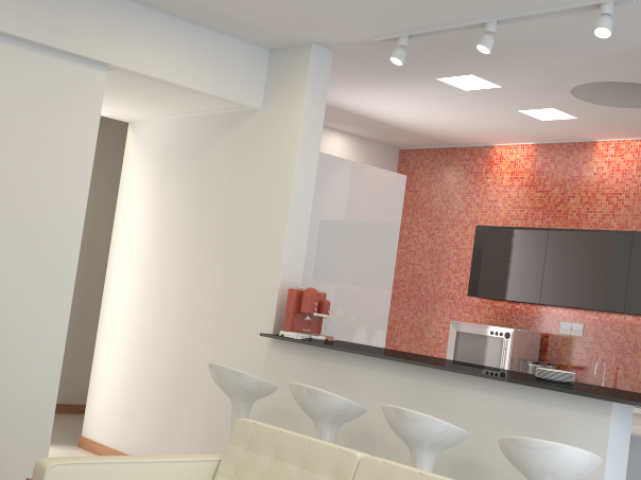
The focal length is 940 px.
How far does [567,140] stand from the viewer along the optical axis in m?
8.40

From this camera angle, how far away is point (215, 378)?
571cm

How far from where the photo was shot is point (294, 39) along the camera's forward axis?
6.35 meters

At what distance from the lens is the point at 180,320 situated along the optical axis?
23.2 ft

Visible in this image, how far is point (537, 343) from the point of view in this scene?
824 centimetres

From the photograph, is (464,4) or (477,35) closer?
(464,4)

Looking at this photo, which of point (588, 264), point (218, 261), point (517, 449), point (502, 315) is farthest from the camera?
point (502, 315)

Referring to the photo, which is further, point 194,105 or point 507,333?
point 507,333

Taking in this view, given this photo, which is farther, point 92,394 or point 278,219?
point 92,394

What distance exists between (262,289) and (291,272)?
0.24 meters

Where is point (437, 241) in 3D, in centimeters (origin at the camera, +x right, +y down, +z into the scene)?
(118, 1, 943)

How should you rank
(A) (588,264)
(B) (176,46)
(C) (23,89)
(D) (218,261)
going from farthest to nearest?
(A) (588,264) → (D) (218,261) → (B) (176,46) → (C) (23,89)

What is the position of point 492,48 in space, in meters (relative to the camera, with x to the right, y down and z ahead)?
(1.09, -1.21, 5.90)

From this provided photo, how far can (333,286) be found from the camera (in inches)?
268

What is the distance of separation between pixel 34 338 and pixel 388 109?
3.76 metres

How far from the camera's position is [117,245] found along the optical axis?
7.94 metres

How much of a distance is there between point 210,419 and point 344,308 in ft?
4.05

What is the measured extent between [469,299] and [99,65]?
177 inches

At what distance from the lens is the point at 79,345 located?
970 centimetres

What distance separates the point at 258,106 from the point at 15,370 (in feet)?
7.94

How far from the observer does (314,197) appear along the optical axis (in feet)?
21.8

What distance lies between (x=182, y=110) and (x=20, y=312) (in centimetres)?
218

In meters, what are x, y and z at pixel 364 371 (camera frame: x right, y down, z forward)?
(0.26, 0.78, 5.54)
